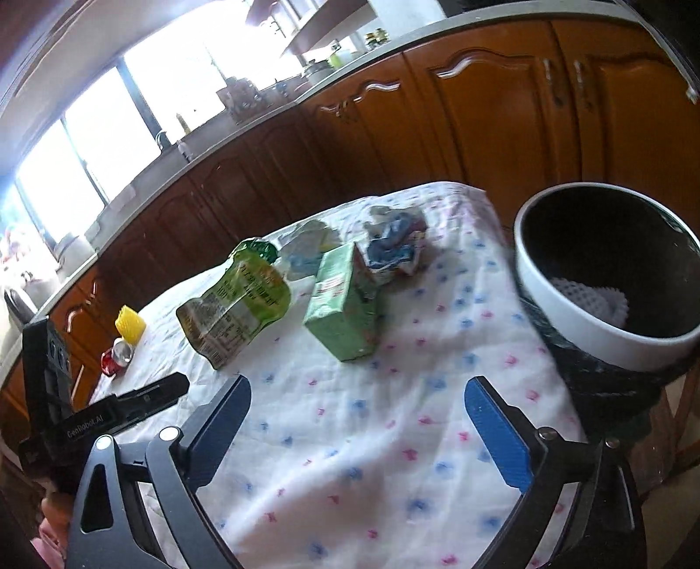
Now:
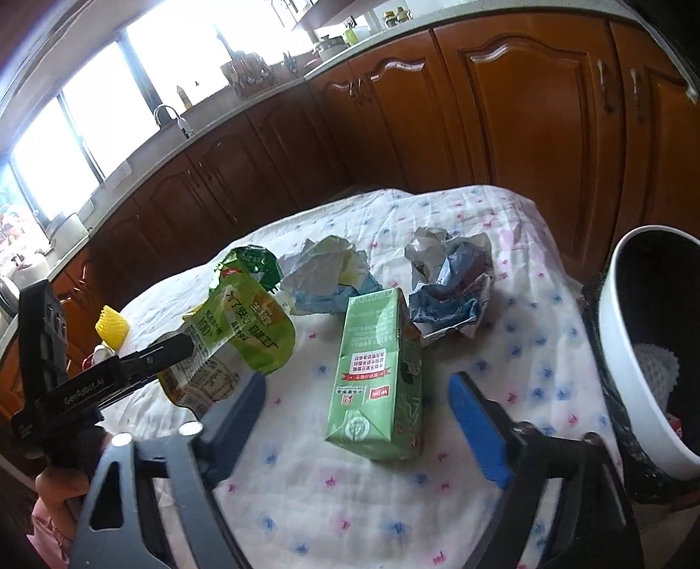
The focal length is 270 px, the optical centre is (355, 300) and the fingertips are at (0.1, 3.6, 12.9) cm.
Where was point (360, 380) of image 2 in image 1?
[327, 291]
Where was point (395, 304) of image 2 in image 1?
[351, 250]
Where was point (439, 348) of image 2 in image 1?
[390, 285]
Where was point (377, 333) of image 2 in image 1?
[339, 266]
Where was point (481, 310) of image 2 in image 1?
[414, 254]
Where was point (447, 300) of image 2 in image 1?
[391, 249]
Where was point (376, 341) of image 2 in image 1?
[339, 270]
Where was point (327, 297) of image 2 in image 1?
[312, 261]
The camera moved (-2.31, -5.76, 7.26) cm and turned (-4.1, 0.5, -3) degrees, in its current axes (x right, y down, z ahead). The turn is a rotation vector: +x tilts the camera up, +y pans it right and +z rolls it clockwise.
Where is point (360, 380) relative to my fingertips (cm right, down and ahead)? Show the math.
Match in image 1: (327, 291)
Lens distortion: small
With the camera's turn undone = (327, 291) rotated by (4.1, -0.5, 3) degrees = (325, 270)
Disparity in y = 270 - 380 = -110 px
Pixels from centre = 270 - 300 = -30 px
Depth = (focal length * move down - pixels from centre * move ahead) / disparity = (270 * (-5.76) - (-30) * 7.26) / (-110) = (-1555.2 - (-217.8)) / (-110) = -1337.4 / (-110) = 12.2 cm
Right of the camera = (x - centre x) * depth / focal length = (360 - 355) * 12.2 / 270 = 0.2 cm
Down from the camera = (y - centre y) * depth / focal length = (380 - 300) * 12.2 / 270 = 3.6 cm
Offset = (right, down, depth) - fingertips = (0.2, 3.6, 12.2) - (0.1, 3.6, 12.9) = (0.1, 0.0, -0.7) cm
Between the fingers? yes
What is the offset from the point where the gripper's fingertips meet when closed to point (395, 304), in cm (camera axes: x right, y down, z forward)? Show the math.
Match in image 1: (351, 250)
Lens distortion: small
With the camera's turn undone = (351, 250) rotated by (4.1, -0.5, 3) degrees = (352, 230)
Disparity in y = 230 - 304 = -74 px
Pixels from centre = 230 - 300 = -70 px
Depth = (focal length * move down - pixels from centre * move ahead) / disparity = (270 * (-5.76) - (-70) * 7.26) / (-74) = (-1555.2 - (-508.2)) / (-74) = -1047 / (-74) = 14.1 cm
Right of the camera = (x - centre x) * depth / focal length = (395 - 355) * 14.1 / 270 = 2.1 cm
Down from the camera = (y - centre y) * depth / focal length = (304 - 300) * 14.1 / 270 = 0.2 cm
Offset = (right, down, depth) - fingertips = (2.1, 0.2, 14.1) - (0.1, 3.6, 12.9) = (2.0, -3.4, 1.2) cm
Between the fingers? no
